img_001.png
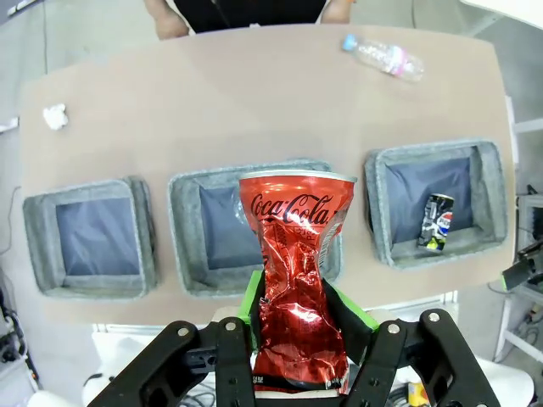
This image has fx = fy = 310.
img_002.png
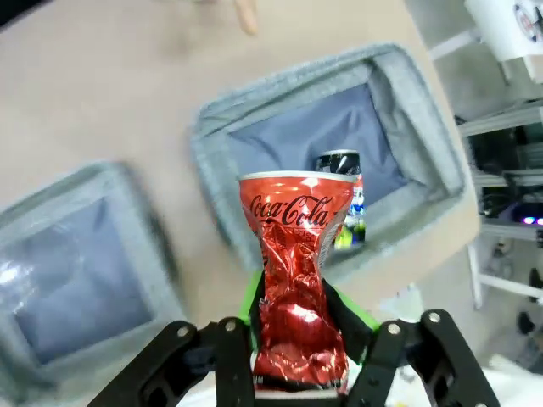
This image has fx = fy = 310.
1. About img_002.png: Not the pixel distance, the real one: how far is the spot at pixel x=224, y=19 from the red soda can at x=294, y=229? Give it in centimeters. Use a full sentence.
The real-world distance between the spot at pixel x=224, y=19 and the red soda can at x=294, y=229 is approximately 35.1 cm.
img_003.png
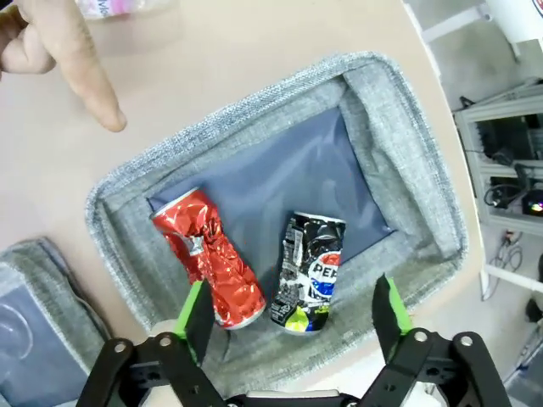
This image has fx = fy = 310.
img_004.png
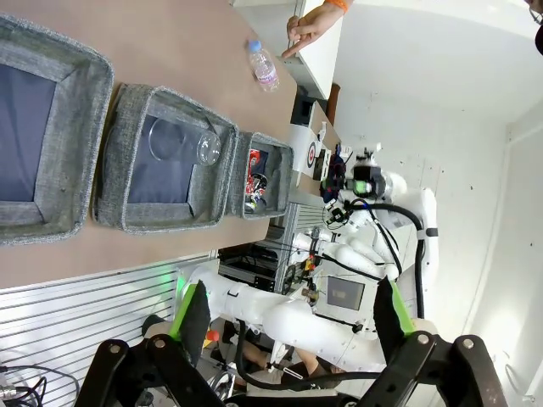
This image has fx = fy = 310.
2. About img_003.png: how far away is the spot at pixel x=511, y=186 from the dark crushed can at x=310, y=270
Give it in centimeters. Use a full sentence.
The actual distance between the dark crushed can at x=310, y=270 and the spot at pixel x=511, y=186 is close to 141.0 cm.
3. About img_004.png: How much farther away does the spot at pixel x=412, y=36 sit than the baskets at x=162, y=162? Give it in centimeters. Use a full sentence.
Relative to the camera, the spot at pixel x=412, y=36 is deeper than the baskets at x=162, y=162 by 135.9 cm.
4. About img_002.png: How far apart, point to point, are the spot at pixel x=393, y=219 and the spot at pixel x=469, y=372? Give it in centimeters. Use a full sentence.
A straight line from the spot at pixel x=393, y=219 to the spot at pixel x=469, y=372 would be 33.2 cm long.
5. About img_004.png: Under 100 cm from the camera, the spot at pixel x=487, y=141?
No
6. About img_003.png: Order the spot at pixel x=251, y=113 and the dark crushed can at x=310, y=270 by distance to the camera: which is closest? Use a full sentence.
Of the two, the spot at pixel x=251, y=113 and the dark crushed can at x=310, y=270, the one nearest the camera is the spot at pixel x=251, y=113.
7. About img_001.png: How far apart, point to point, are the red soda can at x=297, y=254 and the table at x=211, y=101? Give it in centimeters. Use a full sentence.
The red soda can at x=297, y=254 and the table at x=211, y=101 are 50.5 cm apart.
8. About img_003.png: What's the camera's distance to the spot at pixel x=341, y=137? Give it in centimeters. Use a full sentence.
The spot at pixel x=341, y=137 appears at a camera distance of 30.3 cm.
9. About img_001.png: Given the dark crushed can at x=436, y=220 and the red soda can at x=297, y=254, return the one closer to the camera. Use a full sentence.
The dark crushed can at x=436, y=220 and the red soda can at x=297, y=254 differ in depth, and the closer of them is the red soda can.
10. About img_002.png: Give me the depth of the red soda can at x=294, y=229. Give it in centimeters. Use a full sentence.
The estimated depth of the red soda can at x=294, y=229 from the camera is 13.4 cm.
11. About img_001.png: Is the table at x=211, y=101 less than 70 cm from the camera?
Yes
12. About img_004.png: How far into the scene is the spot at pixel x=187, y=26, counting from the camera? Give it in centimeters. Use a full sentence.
The distance between the lens and the spot at pixel x=187, y=26 is 51.1 cm.
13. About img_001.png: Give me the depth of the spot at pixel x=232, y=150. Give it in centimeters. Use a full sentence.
The spot at pixel x=232, y=150 is at a depth of 57.3 cm.
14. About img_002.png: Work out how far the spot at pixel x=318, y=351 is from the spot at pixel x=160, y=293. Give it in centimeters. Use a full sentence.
The spot at pixel x=318, y=351 and the spot at pixel x=160, y=293 are 25.3 cm apart.
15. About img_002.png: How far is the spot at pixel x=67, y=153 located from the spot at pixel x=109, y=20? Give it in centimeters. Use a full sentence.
From the spot at pixel x=67, y=153 to the spot at pixel x=109, y=20 it is 18.8 cm.
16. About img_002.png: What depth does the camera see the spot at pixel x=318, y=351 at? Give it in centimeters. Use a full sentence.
The image puts the spot at pixel x=318, y=351 at a depth of 12.4 cm.
